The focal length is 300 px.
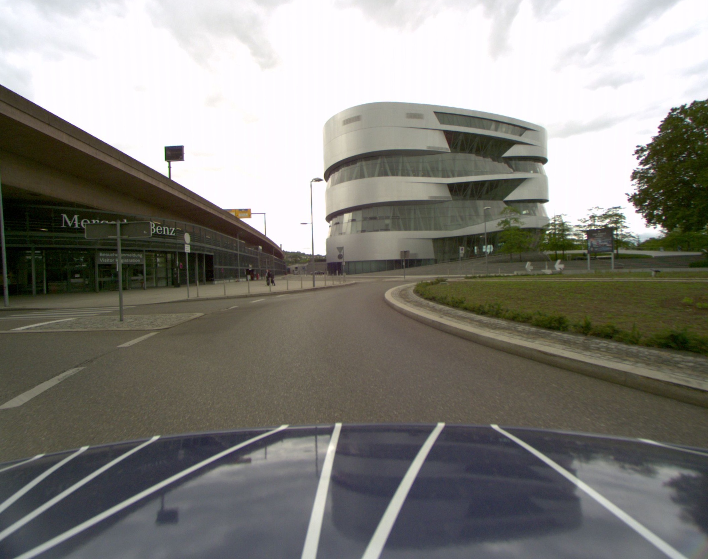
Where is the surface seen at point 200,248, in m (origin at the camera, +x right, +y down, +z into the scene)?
(-18.28, -3.62, 34.84)

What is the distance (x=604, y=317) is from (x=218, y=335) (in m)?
9.27

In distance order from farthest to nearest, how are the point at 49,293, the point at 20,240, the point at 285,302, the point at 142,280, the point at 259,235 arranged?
1. the point at 259,235
2. the point at 142,280
3. the point at 49,293
4. the point at 20,240
5. the point at 285,302

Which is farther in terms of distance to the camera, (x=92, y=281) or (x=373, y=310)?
(x=92, y=281)

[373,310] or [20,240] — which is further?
[20,240]

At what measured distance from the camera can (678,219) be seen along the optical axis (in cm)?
4131

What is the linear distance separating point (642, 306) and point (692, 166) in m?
49.4

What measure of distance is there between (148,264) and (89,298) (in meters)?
16.6

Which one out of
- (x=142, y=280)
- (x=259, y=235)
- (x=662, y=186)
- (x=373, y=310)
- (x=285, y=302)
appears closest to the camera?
(x=373, y=310)

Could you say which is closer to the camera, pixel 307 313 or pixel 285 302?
pixel 307 313

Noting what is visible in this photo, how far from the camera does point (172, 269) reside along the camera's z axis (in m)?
36.5

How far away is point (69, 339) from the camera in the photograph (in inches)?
309

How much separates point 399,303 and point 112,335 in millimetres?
8955

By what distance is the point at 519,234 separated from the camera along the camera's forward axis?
73324 mm

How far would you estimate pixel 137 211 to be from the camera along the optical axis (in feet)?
104

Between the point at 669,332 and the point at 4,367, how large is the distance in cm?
1230

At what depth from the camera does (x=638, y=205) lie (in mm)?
46356

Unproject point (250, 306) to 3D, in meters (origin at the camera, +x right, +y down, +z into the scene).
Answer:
(-5.07, 1.27, 14.39)

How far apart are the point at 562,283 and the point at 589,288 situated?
122 inches

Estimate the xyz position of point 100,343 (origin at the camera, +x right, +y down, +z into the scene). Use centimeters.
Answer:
(-643, 160, 739)

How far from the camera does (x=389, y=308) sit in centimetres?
1082

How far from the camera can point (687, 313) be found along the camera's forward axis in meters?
7.01

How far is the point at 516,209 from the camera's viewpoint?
6851 cm
